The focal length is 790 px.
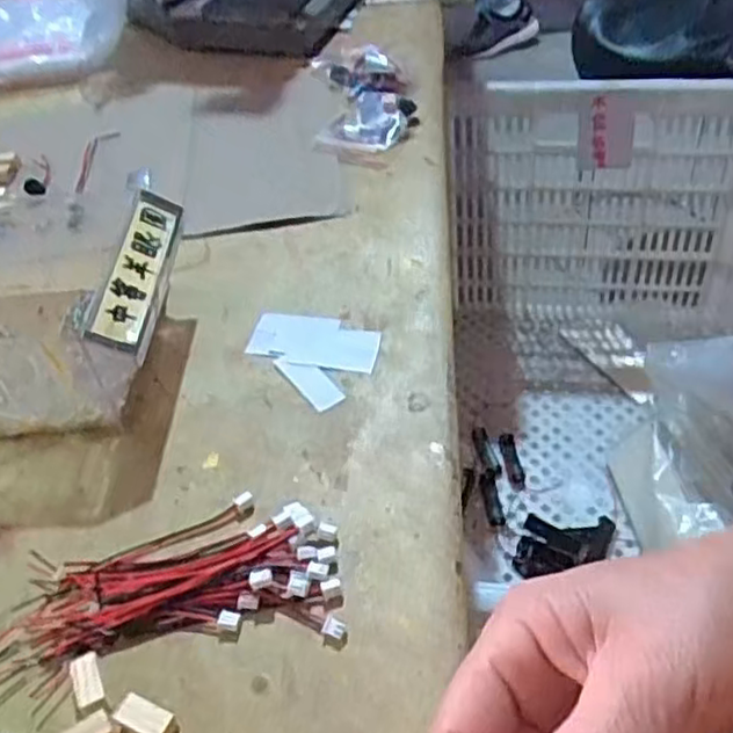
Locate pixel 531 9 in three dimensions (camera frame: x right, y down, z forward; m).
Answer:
(0.475, -1.025, 2.238)

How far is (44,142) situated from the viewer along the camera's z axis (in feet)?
2.02

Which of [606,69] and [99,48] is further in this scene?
[606,69]

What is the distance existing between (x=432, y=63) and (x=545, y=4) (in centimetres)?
178.9

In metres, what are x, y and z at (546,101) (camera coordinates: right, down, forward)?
(0.194, -0.286, 0.840)

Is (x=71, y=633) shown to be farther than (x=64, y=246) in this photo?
No

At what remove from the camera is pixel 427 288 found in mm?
463

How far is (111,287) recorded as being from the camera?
0.40 metres

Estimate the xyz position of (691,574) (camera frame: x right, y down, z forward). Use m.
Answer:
(0.094, 0.060, 0.225)

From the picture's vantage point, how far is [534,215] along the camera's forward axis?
3.104 ft

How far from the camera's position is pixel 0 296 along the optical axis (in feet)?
1.64

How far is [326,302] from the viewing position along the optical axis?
0.46 m

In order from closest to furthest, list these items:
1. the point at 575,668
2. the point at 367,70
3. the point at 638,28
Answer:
the point at 575,668 → the point at 367,70 → the point at 638,28

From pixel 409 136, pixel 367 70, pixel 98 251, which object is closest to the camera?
pixel 98 251

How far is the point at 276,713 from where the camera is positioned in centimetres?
30.3

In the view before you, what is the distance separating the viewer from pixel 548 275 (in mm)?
1004

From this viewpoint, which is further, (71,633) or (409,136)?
(409,136)

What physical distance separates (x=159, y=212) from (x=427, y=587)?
251 mm

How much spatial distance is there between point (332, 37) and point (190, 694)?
0.58m

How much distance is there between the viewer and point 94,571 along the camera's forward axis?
35.2 cm

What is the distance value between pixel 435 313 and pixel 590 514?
0.45m

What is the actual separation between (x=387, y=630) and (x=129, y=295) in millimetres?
202

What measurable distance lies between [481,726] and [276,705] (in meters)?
0.11
